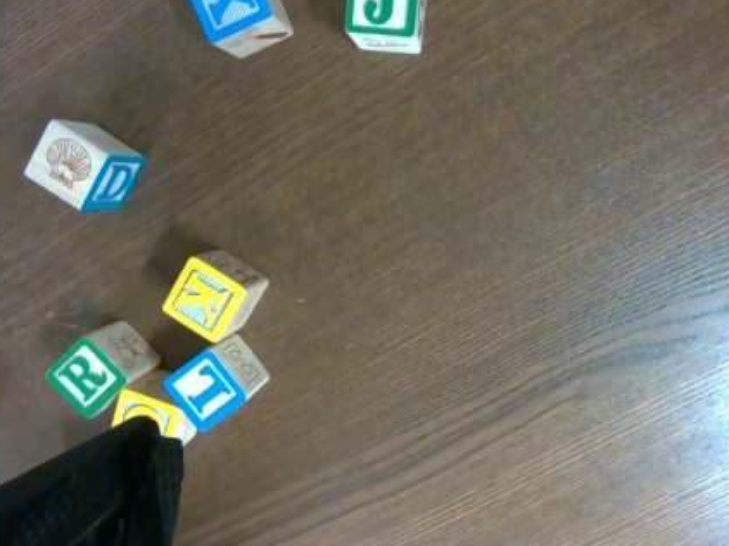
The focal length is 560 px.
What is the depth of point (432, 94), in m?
0.270
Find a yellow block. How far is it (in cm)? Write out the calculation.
Location: (206, 299)
Opposite edges: (177, 283), (233, 316)
Size in pixels = sqrt((233 - 177)^2 + (316 - 283)^2) = 65 px
Physical size: about 3.0 cm
Depth = focal length * physical size / size in pixels = 560 * 3.0 / 65 = 25.8 cm
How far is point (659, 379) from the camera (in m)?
0.280
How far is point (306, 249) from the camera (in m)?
0.281
